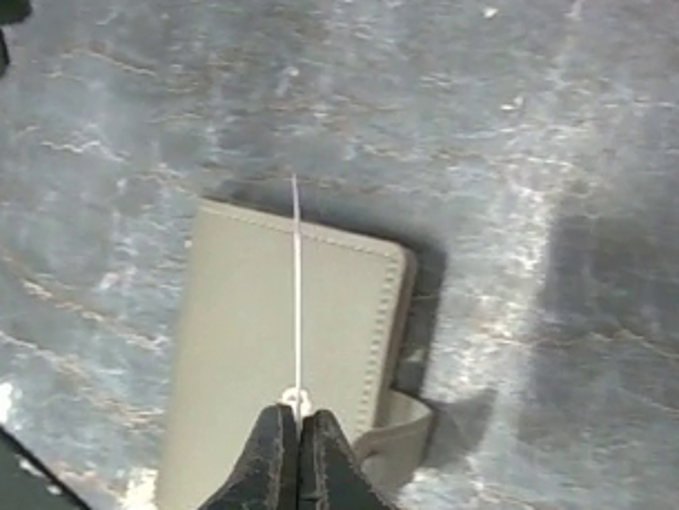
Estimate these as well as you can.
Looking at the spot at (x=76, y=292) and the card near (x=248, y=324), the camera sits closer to the card near (x=248, y=324).
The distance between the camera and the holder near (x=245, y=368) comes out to 26 cm.
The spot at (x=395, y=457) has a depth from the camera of 23 cm.
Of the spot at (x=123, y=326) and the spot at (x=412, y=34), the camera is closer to the spot at (x=412, y=34).
